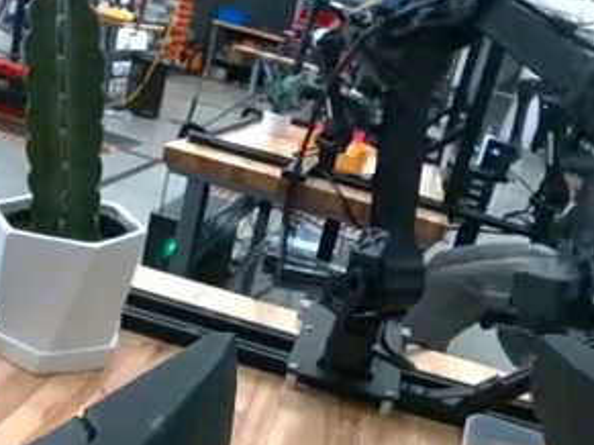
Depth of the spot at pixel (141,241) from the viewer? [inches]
25.9 in.
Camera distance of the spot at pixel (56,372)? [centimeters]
64.8 cm.
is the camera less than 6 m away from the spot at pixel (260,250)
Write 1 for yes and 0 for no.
1
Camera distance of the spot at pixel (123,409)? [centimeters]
7.5 cm.
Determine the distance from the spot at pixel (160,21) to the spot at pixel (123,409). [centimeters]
527.0 cm.
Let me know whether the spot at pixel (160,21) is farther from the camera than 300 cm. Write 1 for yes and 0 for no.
1
